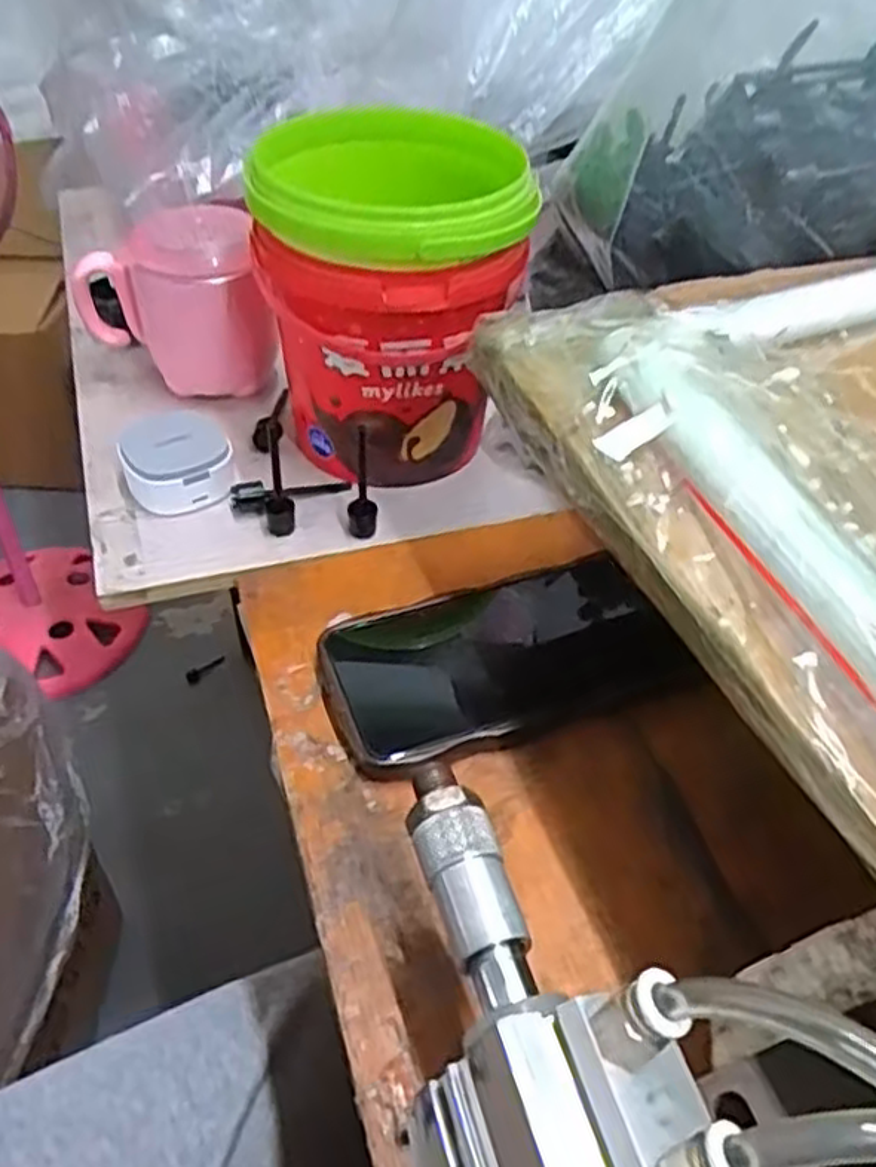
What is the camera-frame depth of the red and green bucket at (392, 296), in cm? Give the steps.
Edge pixels: (390, 106), (390, 487)
Actual span across the view ≈ 19.7 cm
Span in the image = 487 − 106 = 381 px
Focal length ≈ 910 px
Distance = focal length × actual span ÷ span in the image = 910 × 19.7 ÷ 381 = 47.1 cm
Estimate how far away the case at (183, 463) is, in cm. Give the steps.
Edge pixels: (119, 464), (234, 464)
Actual span across the view ≈ 5.9 cm
Span in the image = 234 − 119 = 115 px
Distance = focal length × actual span ÷ span in the image = 910 × 5.9 ÷ 115 = 46.7 cm
